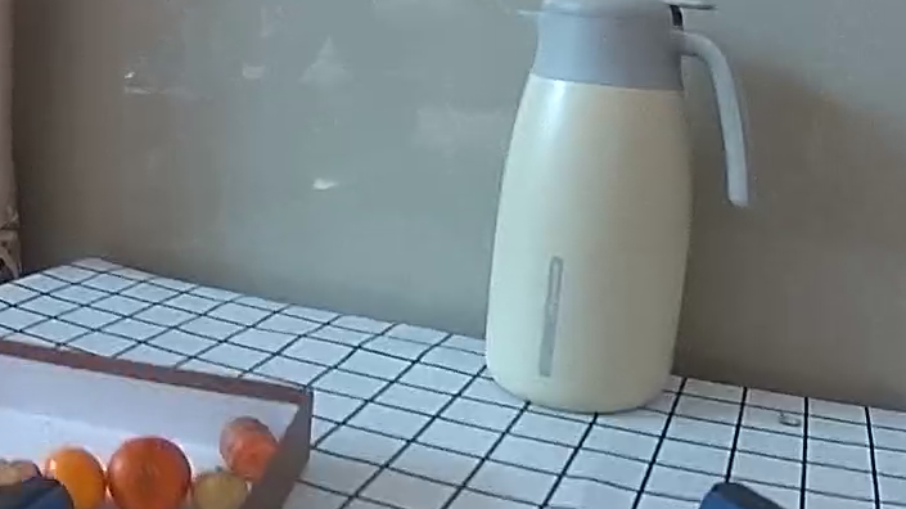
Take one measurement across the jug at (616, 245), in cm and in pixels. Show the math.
Real span ≈ 27.1 cm
Edges: (595, 413), (647, 1)
Apparent span = √((647 − 595)² + (413 − 1)²) = 415 px
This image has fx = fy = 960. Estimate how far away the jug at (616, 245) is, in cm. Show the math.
Depth = focal length × real span ÷ apparent span = 960 × 27.1 ÷ 415 = 62.7 cm
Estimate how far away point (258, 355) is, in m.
0.704
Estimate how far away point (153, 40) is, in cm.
87.0
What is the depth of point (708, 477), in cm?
54.5
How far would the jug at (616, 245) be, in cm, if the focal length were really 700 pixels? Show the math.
Depth = focal length × real span ÷ apparent span = 700 × 27.1 ÷ 415 = 45.7 cm
